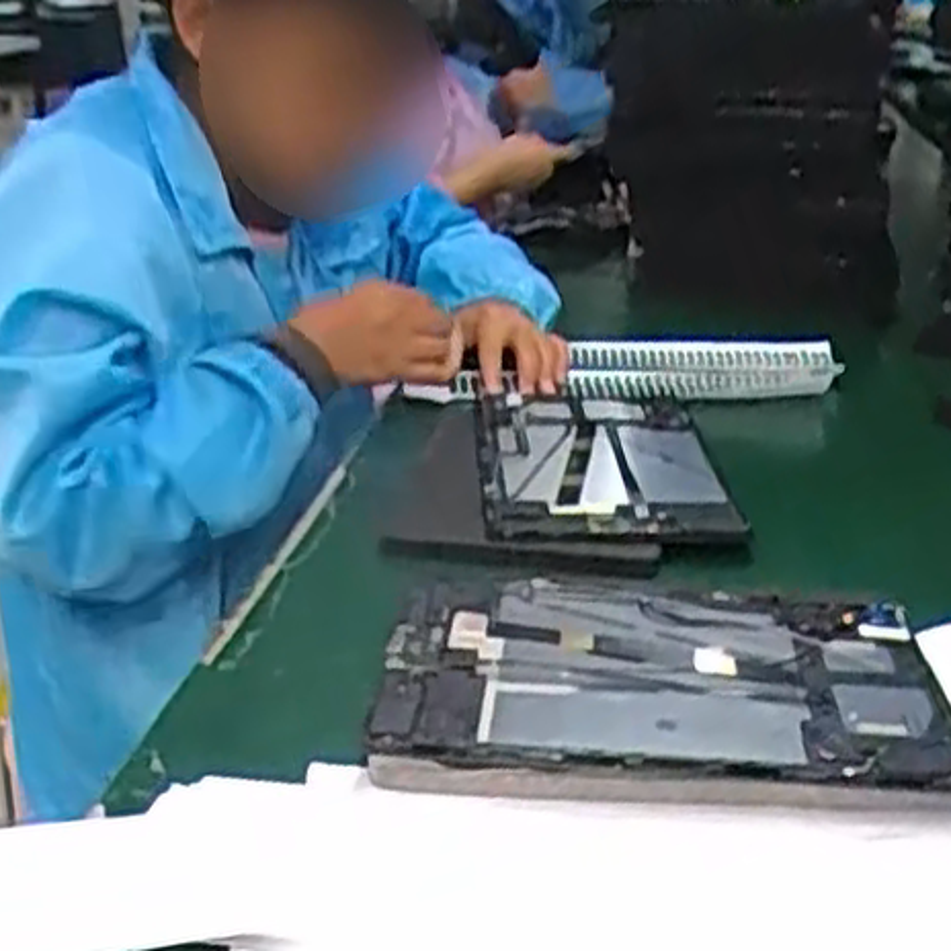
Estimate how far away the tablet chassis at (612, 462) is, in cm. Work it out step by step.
Edge pixels: (481, 504), (744, 516)
Physical size ≈ 16.8 cm
Size in pixels = √((744 − 481)² + (516 − 504)²) = 263 px
Focal length ≈ 1330 px
Depth = focal length × physical size ÷ size in pixels = 1330 × 16.8 ÷ 263 = 85.0 cm
